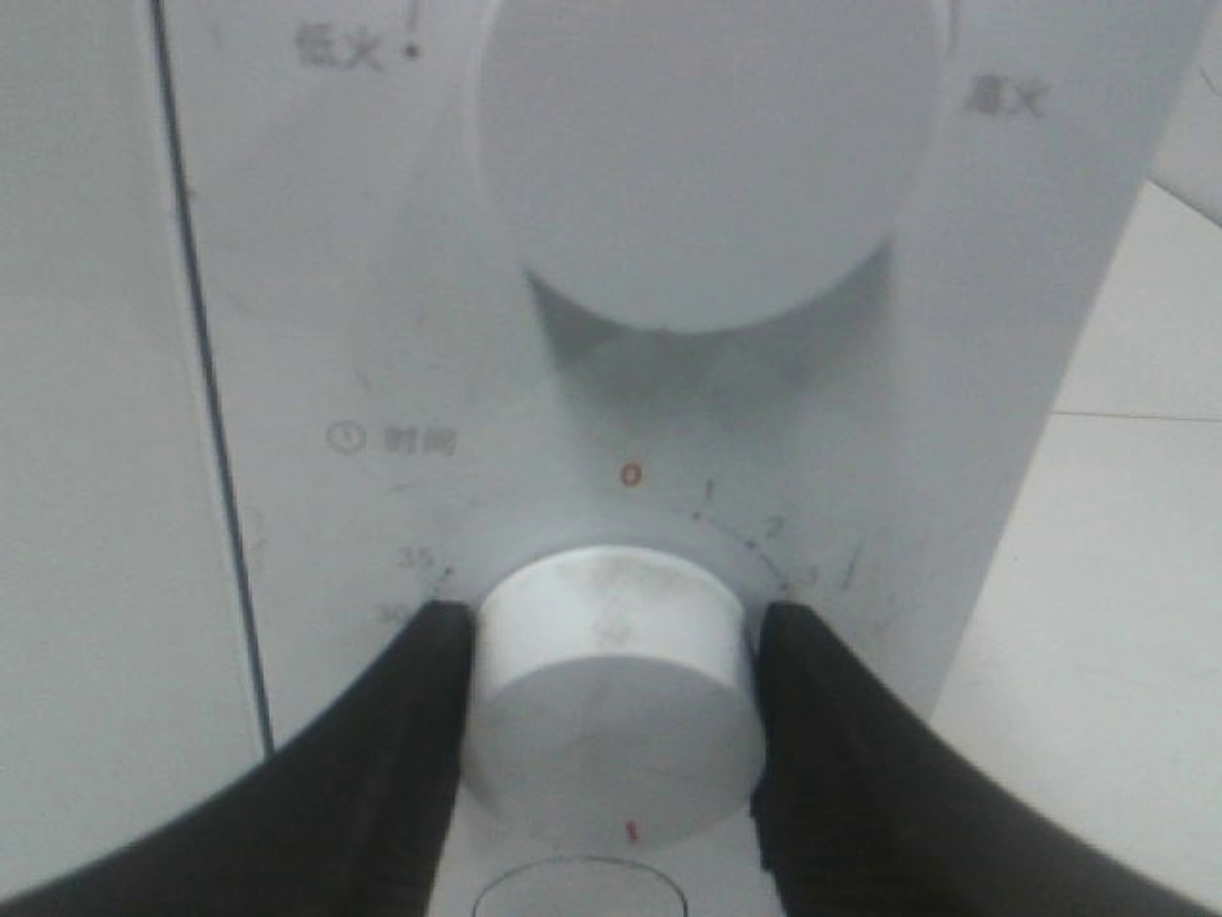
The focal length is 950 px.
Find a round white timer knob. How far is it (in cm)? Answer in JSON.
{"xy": [610, 688], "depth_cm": 10.6}
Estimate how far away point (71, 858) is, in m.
0.147
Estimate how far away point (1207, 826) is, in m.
0.239
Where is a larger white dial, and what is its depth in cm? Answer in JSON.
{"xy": [707, 136], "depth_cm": 7.5}
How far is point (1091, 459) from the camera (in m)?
0.386
